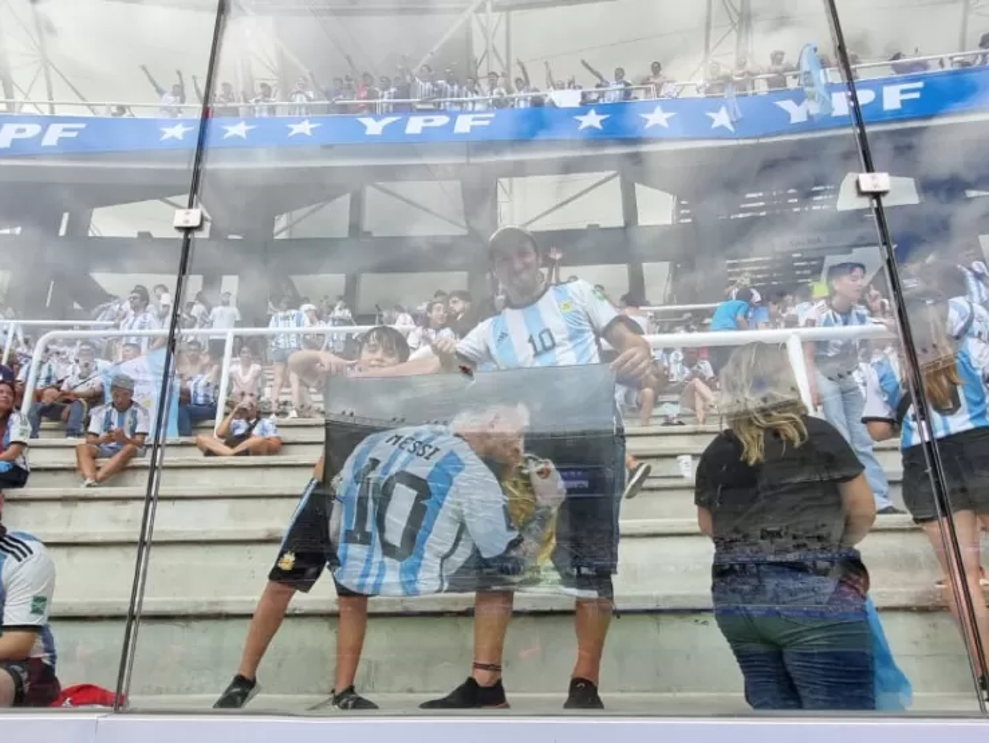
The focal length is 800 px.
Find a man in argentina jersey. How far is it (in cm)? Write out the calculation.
Position in the image: (590, 522)
Edge pixels: (527, 232), (566, 704)
Apparent span = sqrt((566 - 527)**2 + (704 - 232)**2) = 474 px
True span ~ 180.3 cm
Distance = focal length * true span / apparent span = 800 * 180.3 / 474 = 304.3 cm
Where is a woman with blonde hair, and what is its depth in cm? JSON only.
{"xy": [981, 487], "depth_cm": 278.7}
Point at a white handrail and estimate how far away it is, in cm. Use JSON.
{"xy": [795, 339], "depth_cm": 298.0}
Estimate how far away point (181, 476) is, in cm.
304.0
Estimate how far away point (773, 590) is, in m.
2.778
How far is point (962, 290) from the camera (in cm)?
301.1
